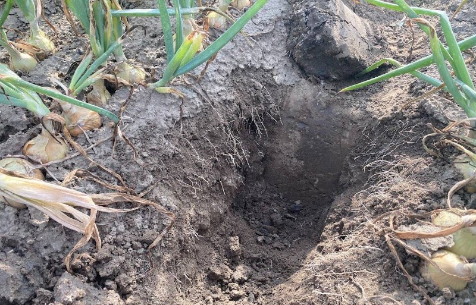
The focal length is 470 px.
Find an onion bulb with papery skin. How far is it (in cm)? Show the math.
Location: (46, 147)
Edges: (23, 148), (69, 146)
Apparent size = √((69 − 23)² + (148 − 146)²) = 46 px
Real size ≈ 7.5 cm
Distance = focal length × real size ÷ apparent size = 470 × 7.5 ÷ 46 = 76.6 cm
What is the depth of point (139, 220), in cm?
77.3
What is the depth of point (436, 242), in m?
0.71
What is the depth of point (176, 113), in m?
0.88
